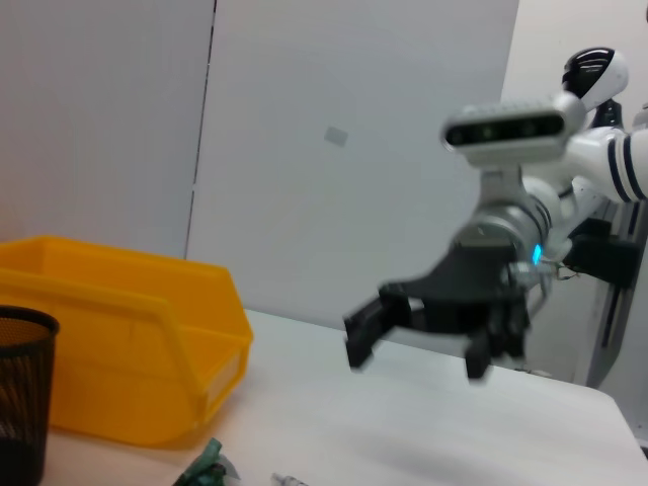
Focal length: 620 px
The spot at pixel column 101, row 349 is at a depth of 454 mm.
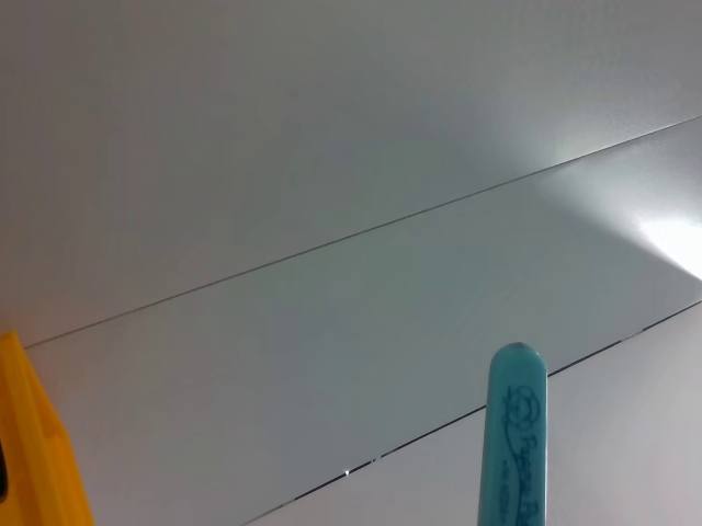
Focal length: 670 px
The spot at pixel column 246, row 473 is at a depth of 727 mm.
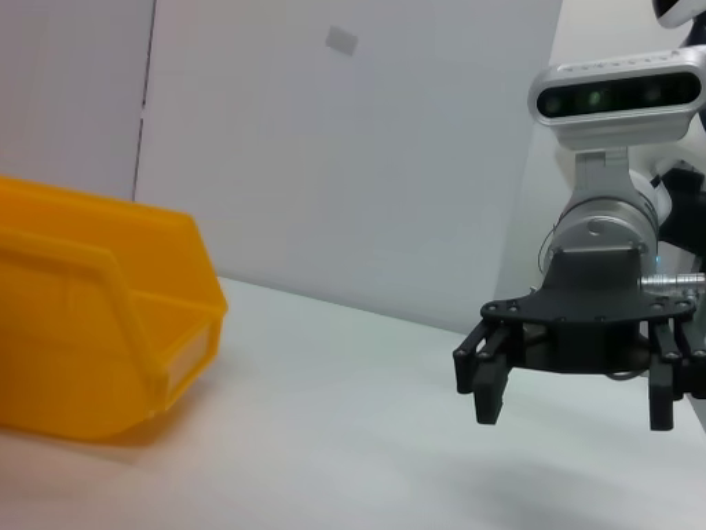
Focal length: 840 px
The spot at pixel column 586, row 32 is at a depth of 2289 mm.
